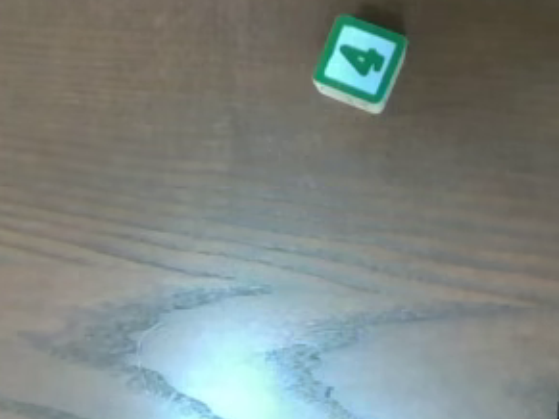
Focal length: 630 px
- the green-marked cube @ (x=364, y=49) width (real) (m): 0.030
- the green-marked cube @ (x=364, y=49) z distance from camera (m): 0.247
